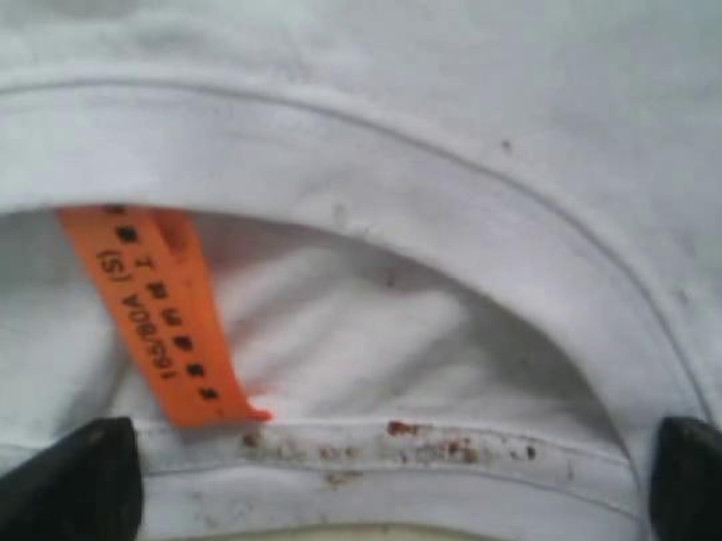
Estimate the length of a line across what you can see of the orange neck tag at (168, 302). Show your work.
Real size ≈ 4.0 cm
Edges: (118, 206), (230, 422)
Size in pixels = √((230 - 118)² + (422 - 206)²) = 243 px
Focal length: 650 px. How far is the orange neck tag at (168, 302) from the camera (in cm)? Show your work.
Distance = focal length · real size / size in pixels = 650 · 4.0 / 243 = 10.7 cm
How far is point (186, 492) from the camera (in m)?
0.122
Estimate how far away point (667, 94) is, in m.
0.104
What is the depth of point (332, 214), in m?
0.101
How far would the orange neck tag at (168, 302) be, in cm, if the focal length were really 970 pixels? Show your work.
Distance = focal length · real size / size in pixels = 970 · 4.0 / 243 = 16.0 cm
